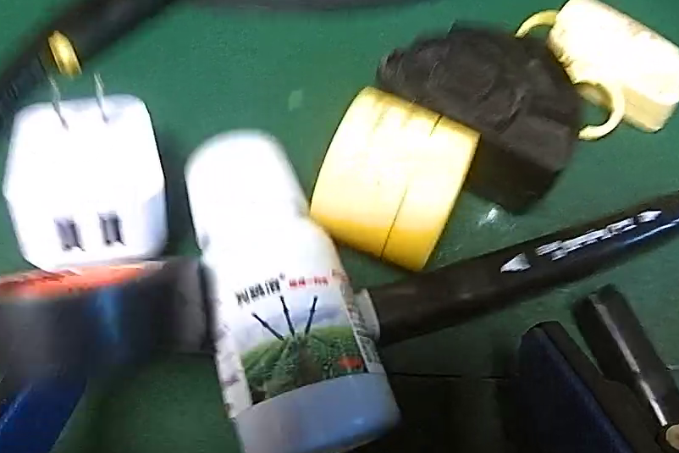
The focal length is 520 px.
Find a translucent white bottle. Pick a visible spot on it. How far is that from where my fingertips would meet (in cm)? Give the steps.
Where the fingertips would meet: at (300, 313), depth ≈ 13.1 cm
Translucent white bottle: at (300, 369), depth ≈ 9.4 cm
Ahead = object depth - fingertip depth = 9.4 - 13.1 = -3.7 cm
Right of the fingertips ≈ 0.0 cm
Down from the fingertips ≈ 0.1 cm
Distance = sqrt(ahead^2 + right^2 + down^2) = sqrt((-3.7)^2 + 0.0^2 + 0.1^2) = 3.7 cm
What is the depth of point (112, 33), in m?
0.19
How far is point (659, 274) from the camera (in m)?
0.14
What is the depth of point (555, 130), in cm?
14.3
